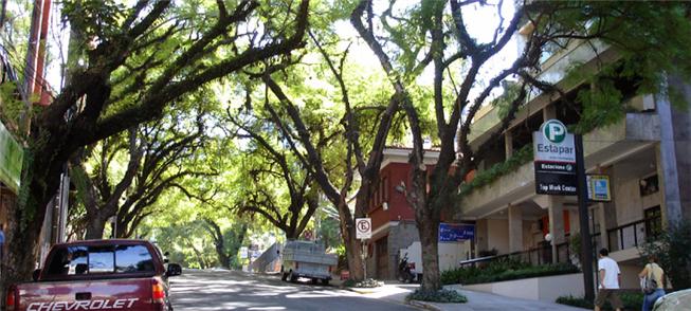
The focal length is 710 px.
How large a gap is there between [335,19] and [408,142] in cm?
1716

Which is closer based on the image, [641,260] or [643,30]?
[643,30]

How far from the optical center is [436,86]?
1952cm

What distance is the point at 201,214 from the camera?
54625 mm

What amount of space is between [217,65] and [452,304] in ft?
28.7

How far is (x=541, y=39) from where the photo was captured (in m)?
17.4

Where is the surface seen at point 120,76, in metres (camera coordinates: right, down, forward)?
(-6.20, -2.17, 19.42)

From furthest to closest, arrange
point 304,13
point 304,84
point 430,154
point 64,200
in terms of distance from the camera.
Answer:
point 430,154
point 304,84
point 64,200
point 304,13

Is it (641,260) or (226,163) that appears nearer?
(641,260)

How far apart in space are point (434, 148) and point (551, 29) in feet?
66.6

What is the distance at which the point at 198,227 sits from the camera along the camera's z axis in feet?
248

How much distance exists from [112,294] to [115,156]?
28702 mm

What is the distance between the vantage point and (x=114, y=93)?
62.3ft

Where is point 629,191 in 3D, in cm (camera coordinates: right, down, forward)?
(945, 122, 2350)

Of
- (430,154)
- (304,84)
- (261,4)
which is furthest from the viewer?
(430,154)

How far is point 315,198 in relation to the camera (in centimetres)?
4134

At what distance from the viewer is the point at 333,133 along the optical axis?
32.9 metres

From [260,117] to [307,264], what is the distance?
22.9 feet

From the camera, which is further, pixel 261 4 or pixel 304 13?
pixel 261 4

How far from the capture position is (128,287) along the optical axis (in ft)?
28.6

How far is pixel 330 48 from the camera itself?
26719 mm

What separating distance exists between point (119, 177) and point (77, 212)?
16.8 ft

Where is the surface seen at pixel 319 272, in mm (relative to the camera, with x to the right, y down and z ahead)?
(-1193, 5273, 31812)
